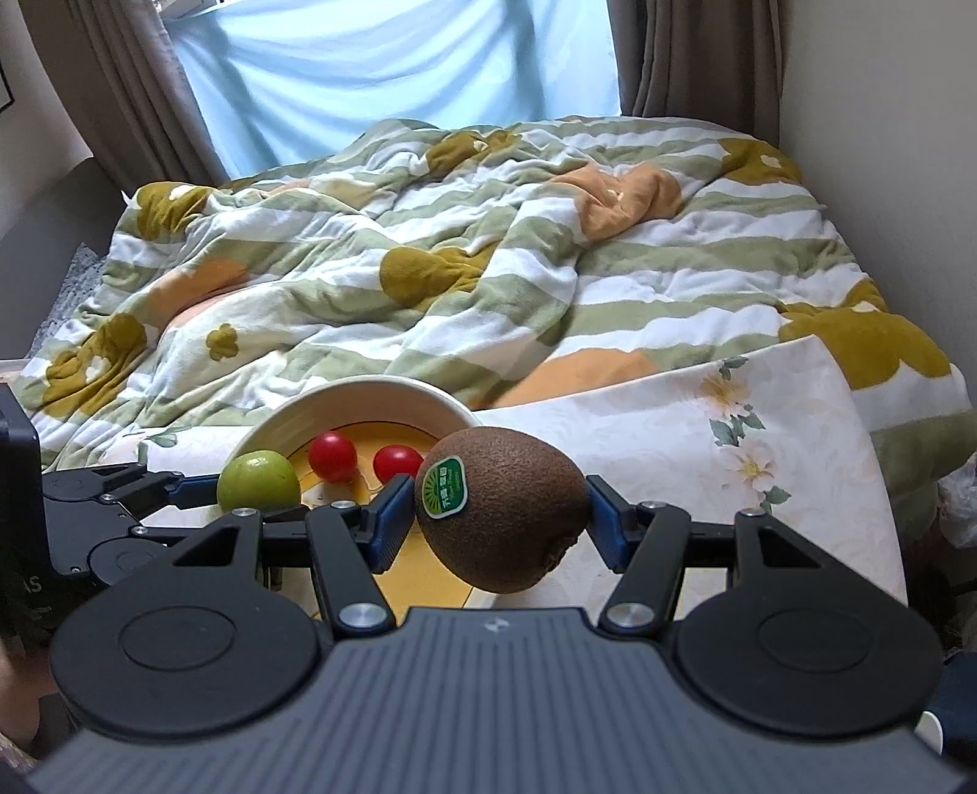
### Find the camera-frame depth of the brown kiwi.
11.2 cm

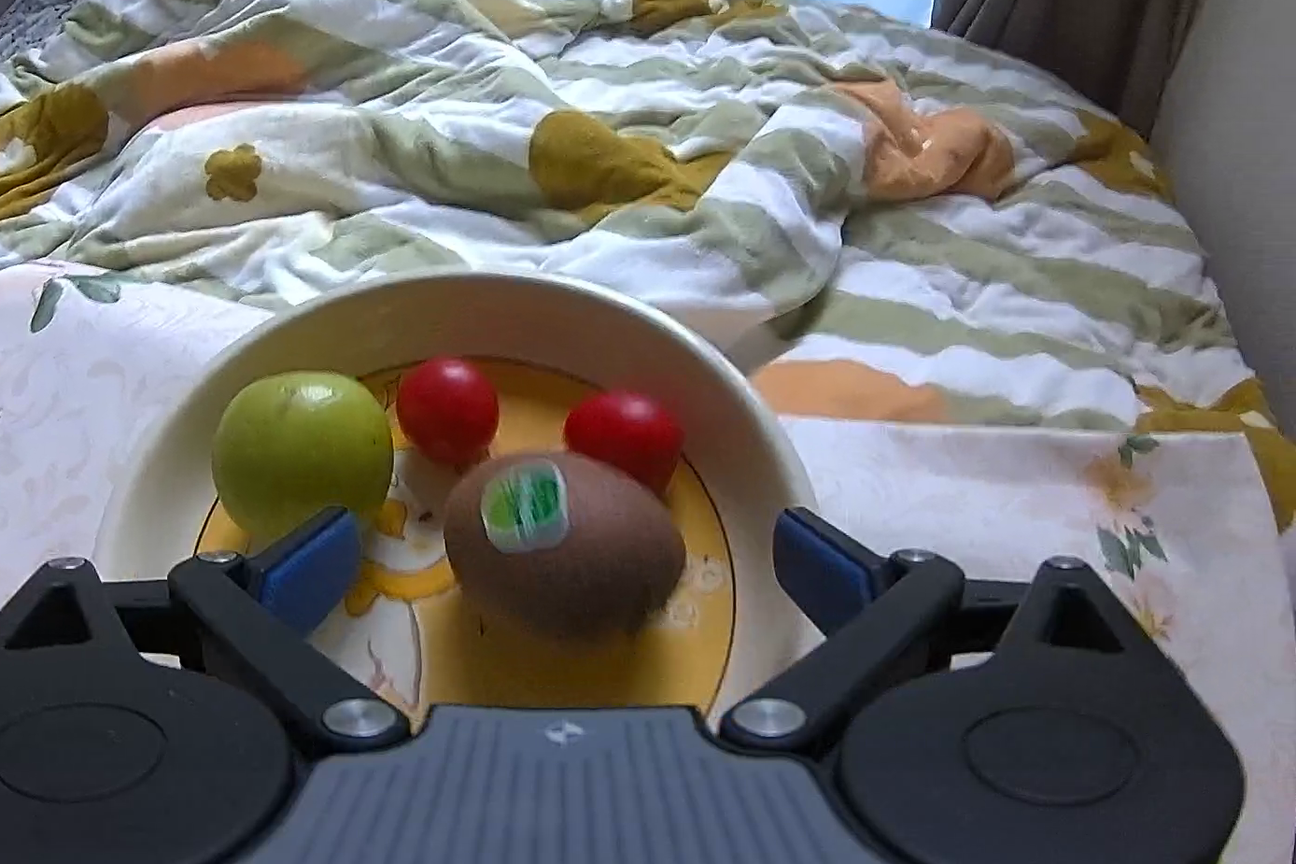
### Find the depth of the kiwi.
14.6 cm

